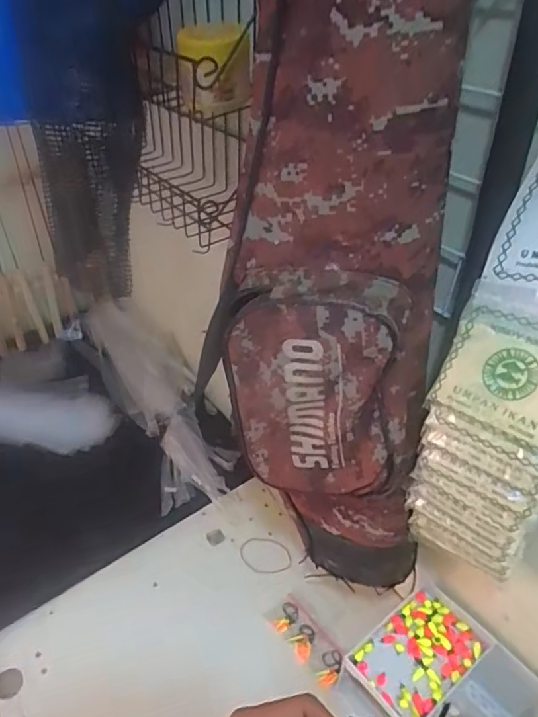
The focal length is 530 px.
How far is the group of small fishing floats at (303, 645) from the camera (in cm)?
66.6
